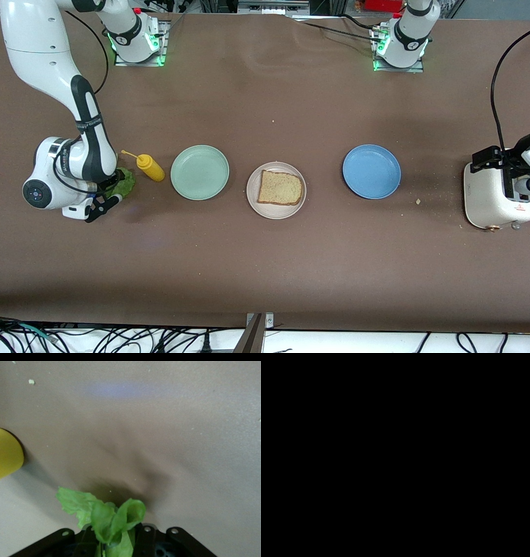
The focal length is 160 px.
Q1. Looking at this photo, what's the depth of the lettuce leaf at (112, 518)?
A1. approximately 10.6 cm

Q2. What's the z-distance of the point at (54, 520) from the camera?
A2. approximately 19.1 cm

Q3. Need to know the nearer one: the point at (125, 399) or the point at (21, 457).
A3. the point at (125, 399)

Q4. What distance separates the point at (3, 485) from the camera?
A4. approximately 18.5 cm

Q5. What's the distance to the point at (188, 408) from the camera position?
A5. approximately 10.8 cm

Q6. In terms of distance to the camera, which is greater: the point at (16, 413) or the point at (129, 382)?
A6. the point at (16, 413)

